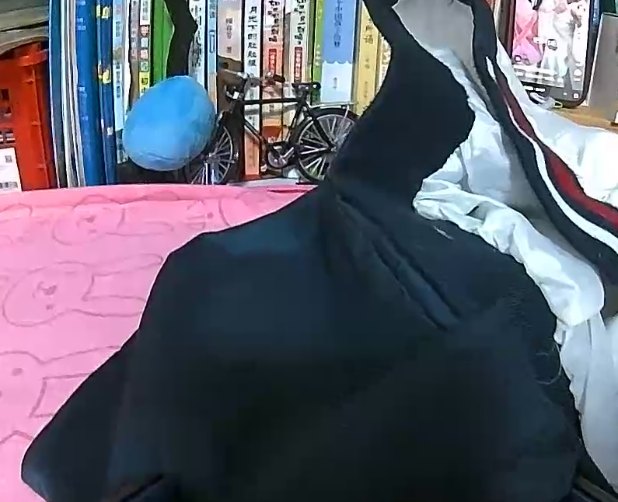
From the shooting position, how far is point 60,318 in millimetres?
316

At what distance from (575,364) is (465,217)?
0.230ft

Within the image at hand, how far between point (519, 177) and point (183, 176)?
314 millimetres

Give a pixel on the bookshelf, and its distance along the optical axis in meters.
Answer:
(252, 33), 0.456 meters

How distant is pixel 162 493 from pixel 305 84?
41.4 cm

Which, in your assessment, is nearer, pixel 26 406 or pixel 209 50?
pixel 26 406

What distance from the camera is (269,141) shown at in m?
0.496

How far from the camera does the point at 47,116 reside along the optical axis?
1.444ft

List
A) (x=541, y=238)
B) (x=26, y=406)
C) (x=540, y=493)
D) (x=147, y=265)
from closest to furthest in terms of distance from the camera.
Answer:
(x=540, y=493) → (x=541, y=238) → (x=26, y=406) → (x=147, y=265)

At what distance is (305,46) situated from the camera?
1.534ft

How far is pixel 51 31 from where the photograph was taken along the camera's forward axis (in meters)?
0.409

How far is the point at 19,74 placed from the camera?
0.411 meters

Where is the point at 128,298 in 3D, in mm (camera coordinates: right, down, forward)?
(-108, 26, 336)

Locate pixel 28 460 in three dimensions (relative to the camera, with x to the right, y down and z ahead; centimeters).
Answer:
(-11.6, 7.9, 20.5)

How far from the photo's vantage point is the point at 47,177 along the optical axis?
455 mm

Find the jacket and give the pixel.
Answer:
(306, 367)

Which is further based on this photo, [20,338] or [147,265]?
[147,265]

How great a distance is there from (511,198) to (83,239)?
0.303 metres

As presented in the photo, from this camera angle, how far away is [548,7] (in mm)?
444
